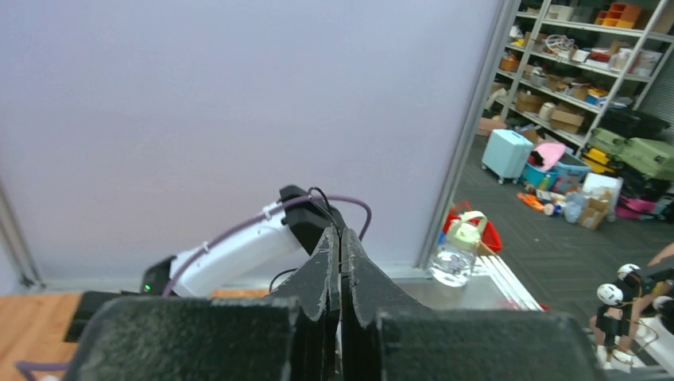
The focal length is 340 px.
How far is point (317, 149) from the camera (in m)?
0.80
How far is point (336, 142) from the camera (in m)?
0.80
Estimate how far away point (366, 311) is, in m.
0.07
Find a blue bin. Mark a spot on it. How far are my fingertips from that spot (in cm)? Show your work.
Where the fingertips would meet: at (339, 234), depth: about 14.9 cm
Blue bin: at (532, 175), depth: about 357.0 cm
Ahead = object depth - fingertip depth = 357.0 - 14.9 = 342.1 cm
Right of the fingertips: about 197.6 cm
Down from the fingertips: about -21.3 cm
Total distance = sqrt(ahead^2 + right^2 + down^2) = sqrt(342.1^2 + 197.6^2 + (-21.3)^2) = 395.6 cm
